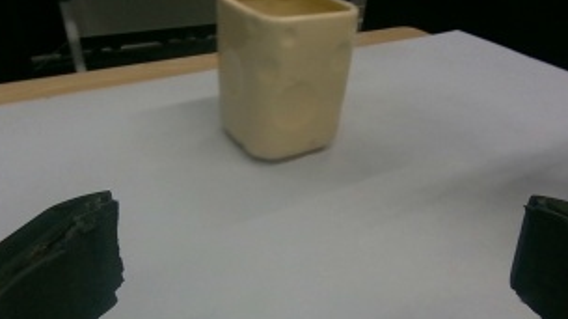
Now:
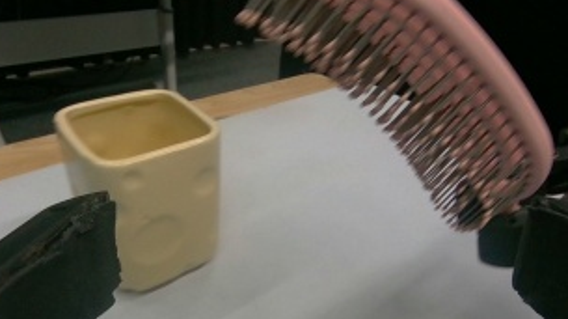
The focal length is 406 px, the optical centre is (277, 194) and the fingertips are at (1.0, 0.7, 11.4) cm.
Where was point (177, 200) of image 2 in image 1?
[317, 69]
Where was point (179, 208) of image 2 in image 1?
[317, 78]
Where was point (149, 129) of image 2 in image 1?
[297, 9]
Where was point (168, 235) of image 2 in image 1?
[304, 104]
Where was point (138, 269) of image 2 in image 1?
[275, 133]
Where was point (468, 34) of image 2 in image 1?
out of view
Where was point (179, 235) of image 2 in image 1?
[311, 108]
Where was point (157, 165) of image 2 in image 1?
[310, 26]
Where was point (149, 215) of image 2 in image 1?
[294, 77]
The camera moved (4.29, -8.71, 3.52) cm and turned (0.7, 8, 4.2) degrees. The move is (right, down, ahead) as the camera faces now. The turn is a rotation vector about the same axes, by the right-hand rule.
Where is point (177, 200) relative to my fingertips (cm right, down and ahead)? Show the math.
Match in image 1: (317, 69)
Lens distortion: small
Without the rotation = (317, 69) rotated by (-0.7, -8, -4.2) degrees = (251, 74)
Parallax in y = 74 - 200 = -126 px
Pixels from centre = 74 - 194 = -120 px
Depth = (focal length · move down - pixels from centre · move ahead) / parallax = (406 · (-8.71) - (-120) · 3.52) / (-126) = (-3536.26 - (-422.4)) / (-126) = -3113.86 / (-126) = 24.7 cm
Right of the camera = (x - centre x) · depth / focal length = (177 - 277) · 24.7 / 406 = -6.1 cm
Down from the camera = (y - centre y) · depth / focal length = (200 - 194) · 24.7 / 406 = 0.4 cm
Offset = (right, down, depth) - fingertips = (-6.1, 0.4, 24.7) - (1.0, 0.7, 11.4) = (-7.1, -0.3, 13.3) cm
Between the fingers? no
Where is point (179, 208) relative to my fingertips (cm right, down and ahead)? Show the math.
Match in image 1: (317, 78)
Lens distortion: small
Without the rotation = (317, 78) rotated by (-0.7, -8, -4.2) degrees = (252, 83)
Parallax in y = 83 - 208 = -125 px
Pixels from centre = 83 - 194 = -111 px
Depth = (focal length · move down - pixels from centre · move ahead) / parallax = (406 · (-8.71) - (-111) · 3.52) / (-125) = (-3536.26 - (-390.72)) / (-125) = -3145.54 / (-125) = 25.2 cm
Right of the camera = (x - centre x) · depth / focal length = (179 - 277) · 25.2 / 406 = -6.1 cm
Down from the camera = (y - centre y) · depth / focal length = (208 - 194) · 25.2 / 406 = 0.9 cm
Offset = (right, down, depth) - fingertips = (-6.1, 0.9, 25.2) - (1.0, 0.7, 11.4) = (-7.1, 0.2, 13.8) cm
Between the fingers? no
